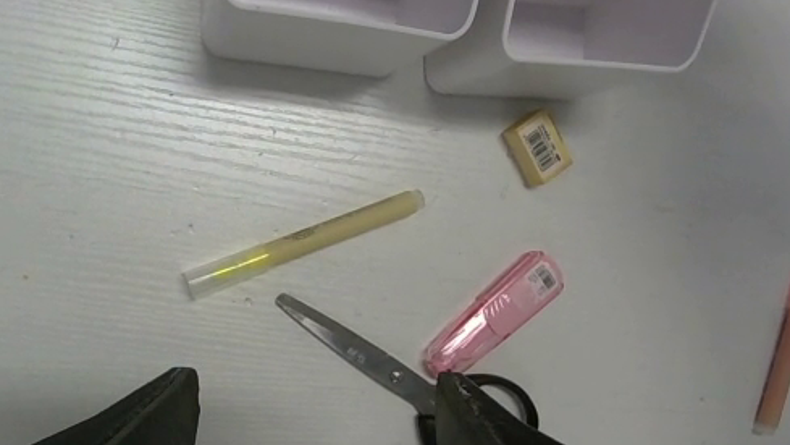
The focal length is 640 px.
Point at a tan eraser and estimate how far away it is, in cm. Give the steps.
Position in the image: (540, 146)
Endpoints: (521, 121), (553, 177)
Span in pixels = √((553 - 521)² + (177 - 121)²) = 64 px
Physical span ≈ 3.3 cm
Distance from the camera = focal length × physical span / span in pixels = 640 × 3.3 / 64 = 33.0 cm
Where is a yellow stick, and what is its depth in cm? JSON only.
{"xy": [302, 243], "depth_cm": 29.7}
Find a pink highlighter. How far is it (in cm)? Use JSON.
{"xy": [495, 313], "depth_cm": 32.5}
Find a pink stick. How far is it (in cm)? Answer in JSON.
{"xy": [785, 339], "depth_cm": 39.4}
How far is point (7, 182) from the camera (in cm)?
26.2
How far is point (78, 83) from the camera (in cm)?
26.5
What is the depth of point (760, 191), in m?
0.380
